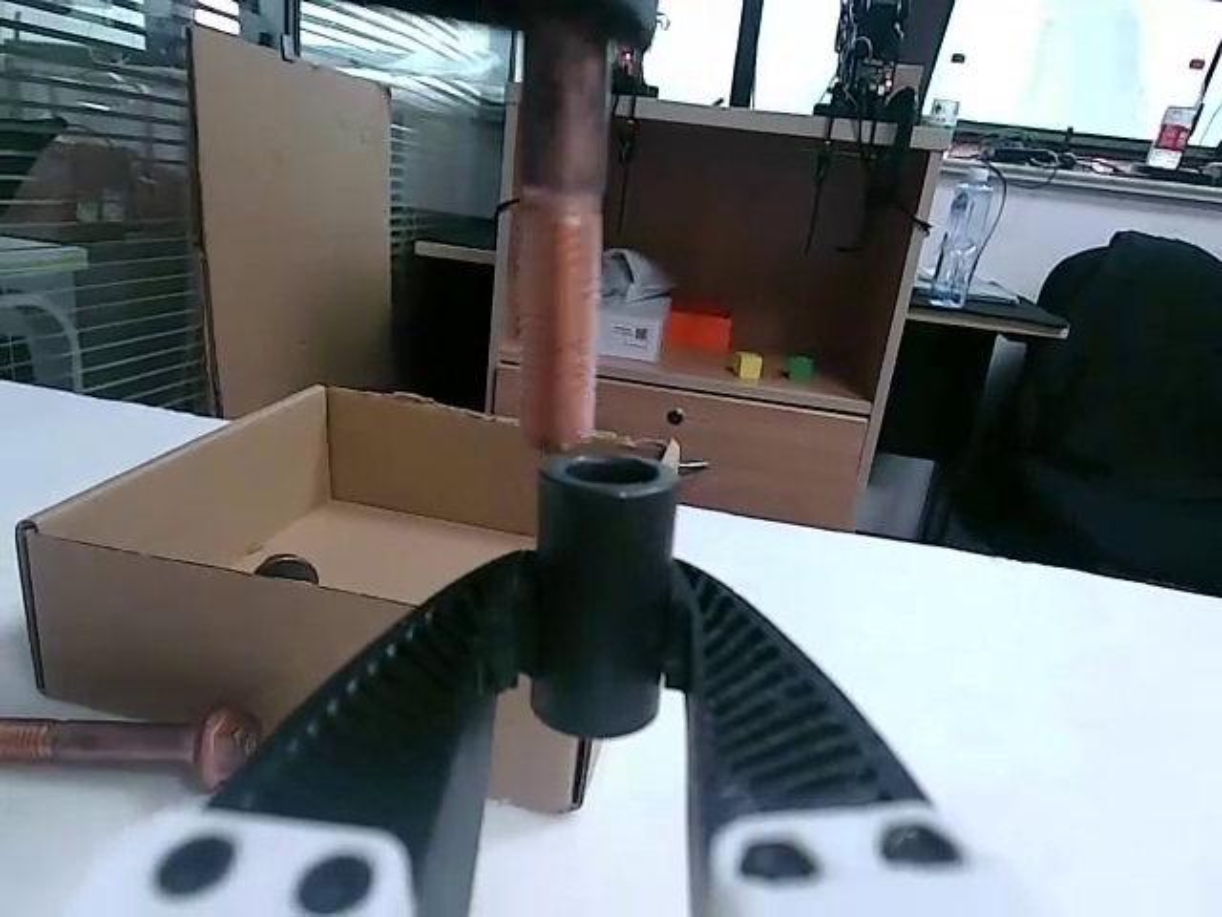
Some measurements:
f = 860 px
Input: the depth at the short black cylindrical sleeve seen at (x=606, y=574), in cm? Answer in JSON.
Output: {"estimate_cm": 11.6}
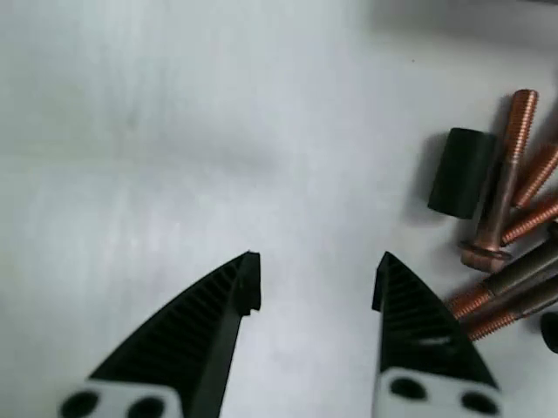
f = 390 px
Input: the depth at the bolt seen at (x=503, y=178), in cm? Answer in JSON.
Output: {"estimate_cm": 16.4}
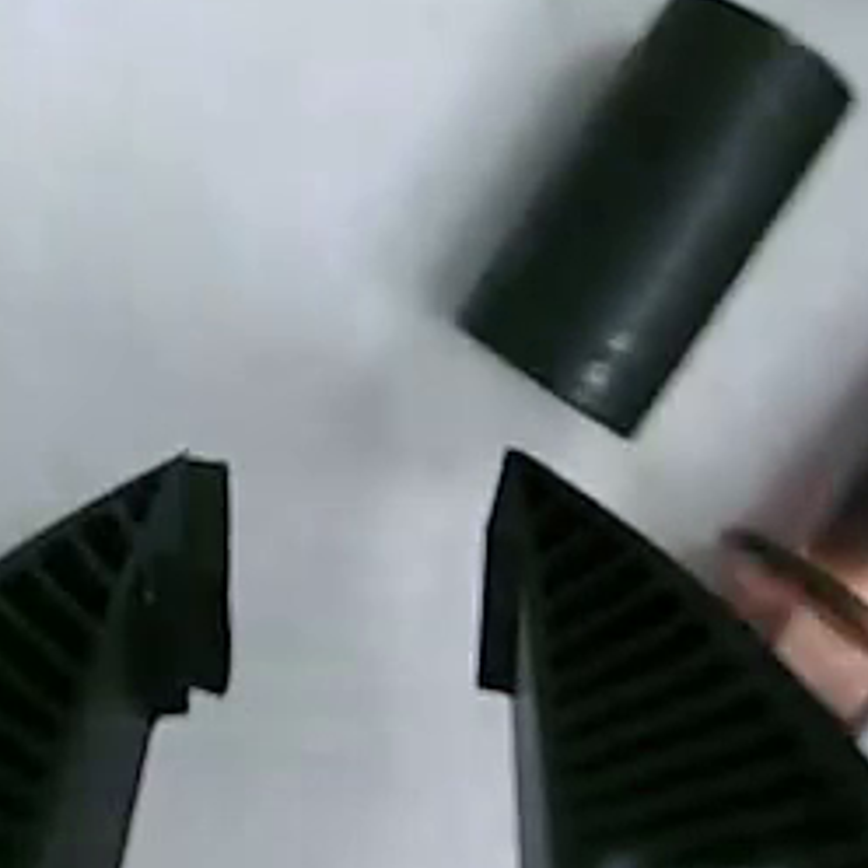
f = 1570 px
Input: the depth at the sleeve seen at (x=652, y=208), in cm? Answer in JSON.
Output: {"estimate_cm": 12.8}
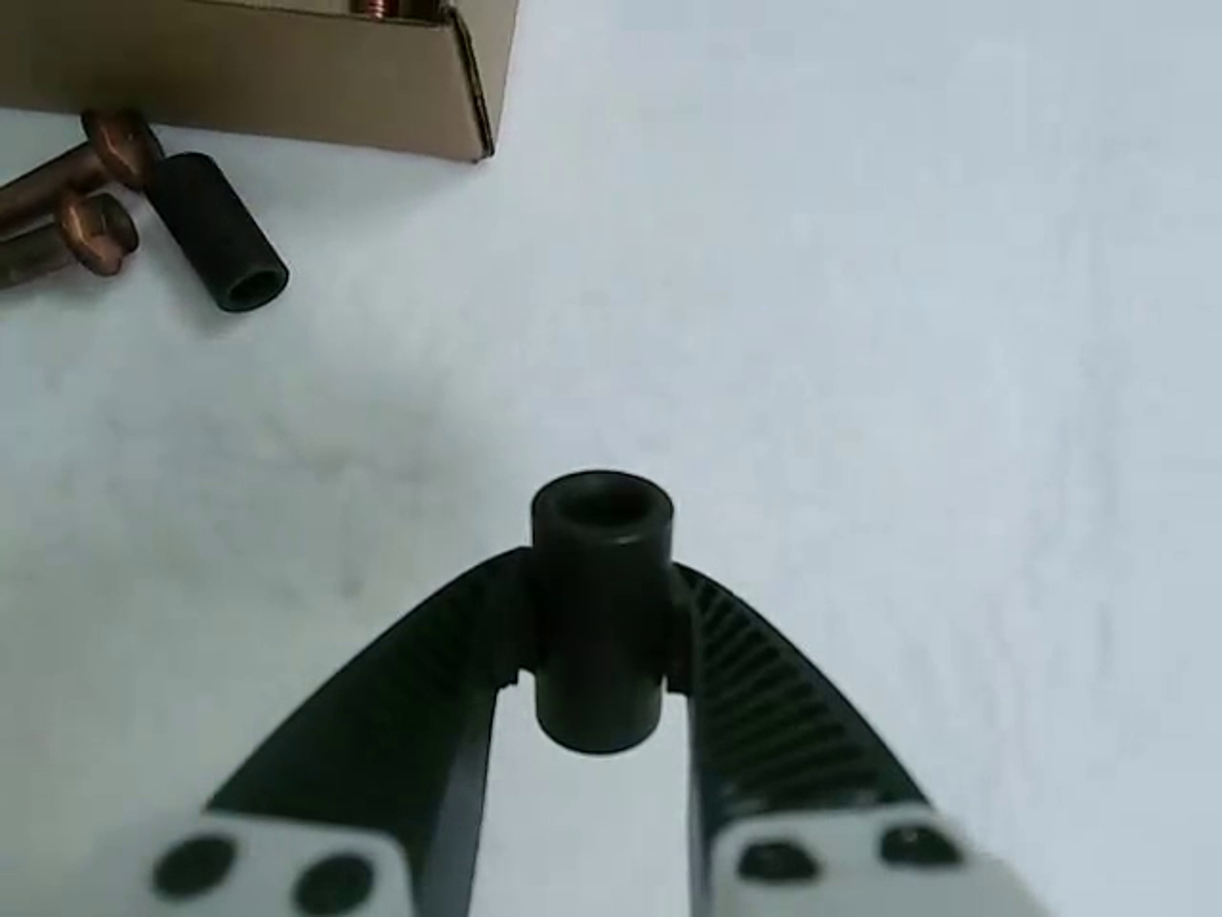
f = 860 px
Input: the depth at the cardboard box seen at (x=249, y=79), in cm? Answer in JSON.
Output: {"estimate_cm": 19.9}
